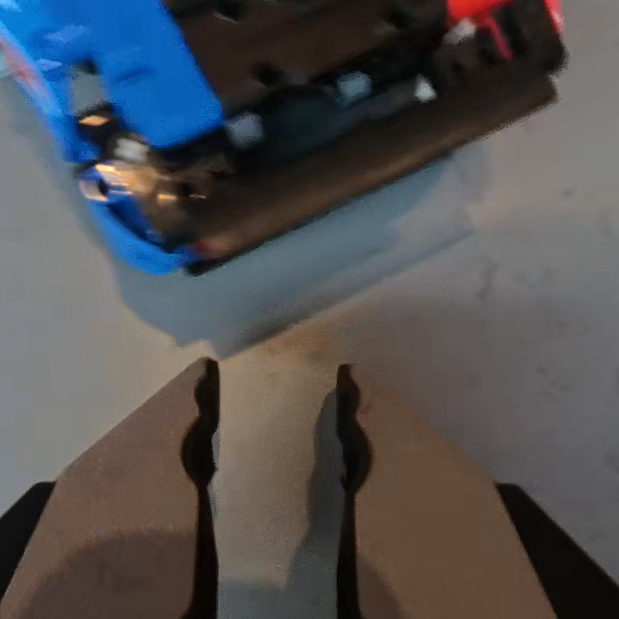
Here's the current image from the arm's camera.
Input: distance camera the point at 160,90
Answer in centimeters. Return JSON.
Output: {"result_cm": 12.1}
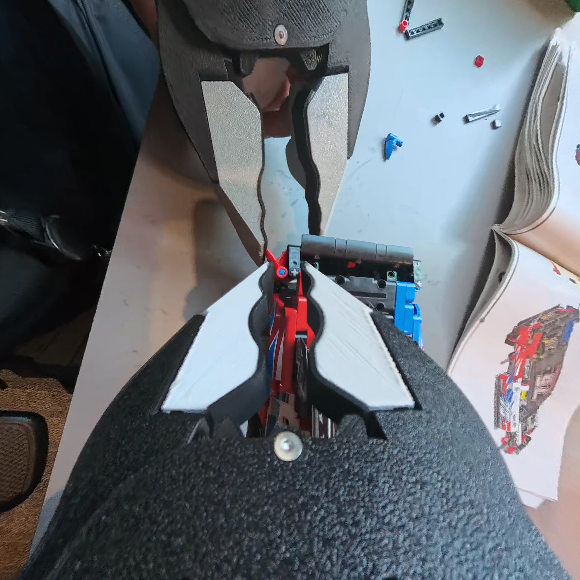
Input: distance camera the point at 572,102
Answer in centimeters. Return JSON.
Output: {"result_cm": 26.2}
